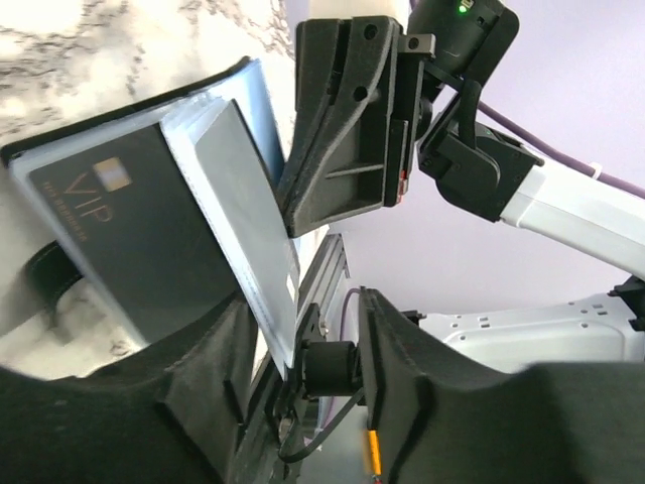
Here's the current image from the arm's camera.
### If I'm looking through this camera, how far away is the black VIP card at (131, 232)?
13.8 cm.

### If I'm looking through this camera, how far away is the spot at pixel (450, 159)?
28.6 cm.

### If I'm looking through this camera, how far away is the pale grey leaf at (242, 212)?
13.3 cm.

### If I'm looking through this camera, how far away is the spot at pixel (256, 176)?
15.4 cm.

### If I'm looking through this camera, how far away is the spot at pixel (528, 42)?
54.0 cm.

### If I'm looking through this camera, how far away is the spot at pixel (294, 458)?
39.6 cm.

